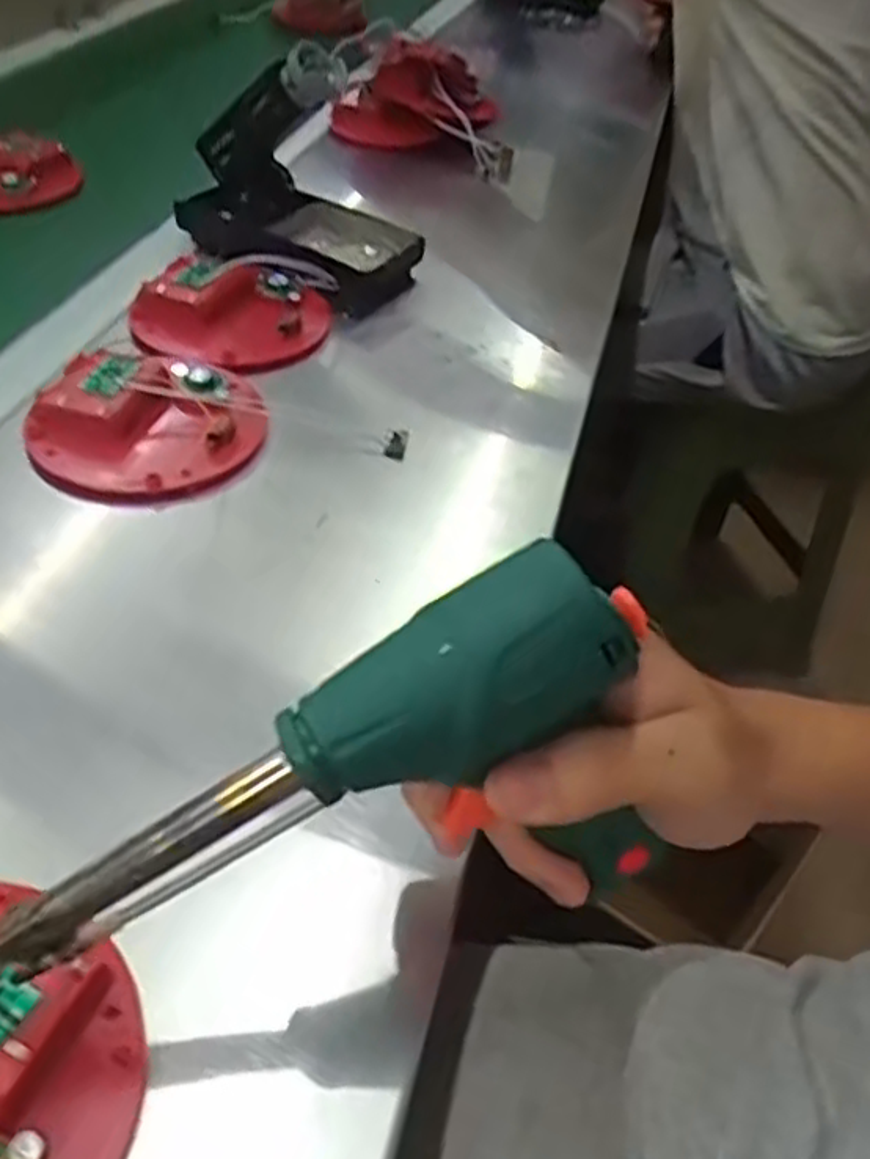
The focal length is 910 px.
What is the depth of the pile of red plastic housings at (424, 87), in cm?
88.8
